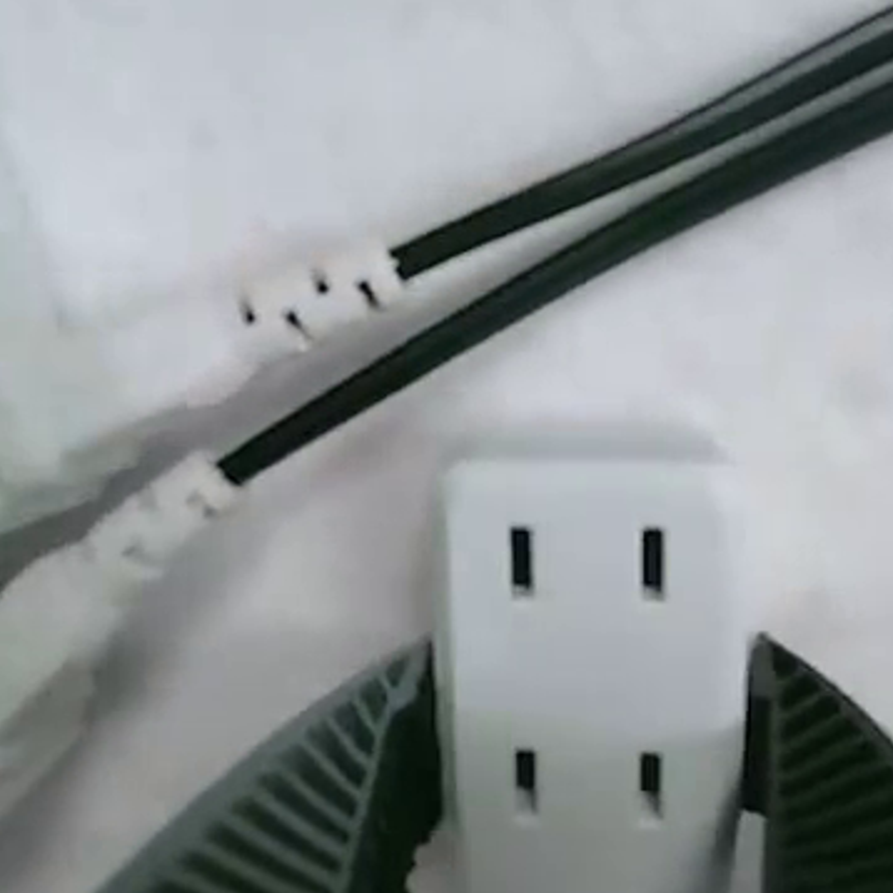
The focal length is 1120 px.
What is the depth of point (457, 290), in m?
0.11
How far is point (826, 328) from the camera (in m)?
0.11
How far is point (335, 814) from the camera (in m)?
0.10
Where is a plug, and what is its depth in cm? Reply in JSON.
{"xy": [592, 644], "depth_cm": 10.4}
